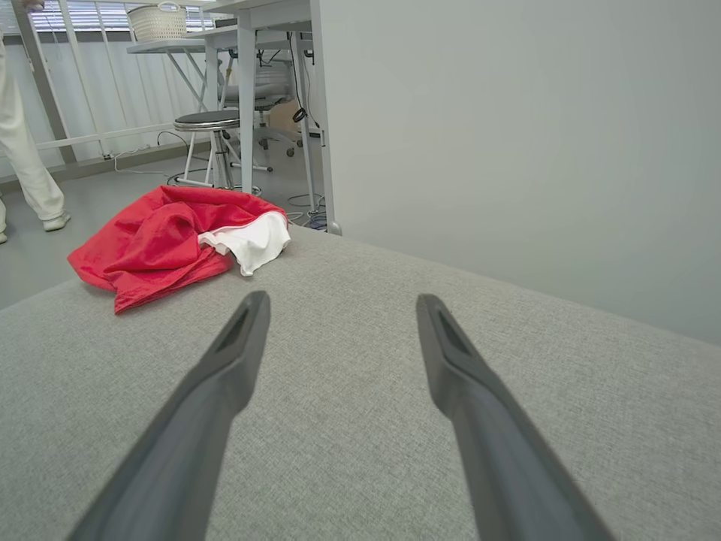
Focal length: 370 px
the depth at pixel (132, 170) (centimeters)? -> Roughly 284.7 cm from the viewpoint.
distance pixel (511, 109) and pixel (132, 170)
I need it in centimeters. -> Just about 315.3 cm.
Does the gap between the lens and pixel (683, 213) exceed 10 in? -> Yes.
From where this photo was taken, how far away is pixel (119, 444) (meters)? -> 0.239 m.
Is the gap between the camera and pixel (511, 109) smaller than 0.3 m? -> No.
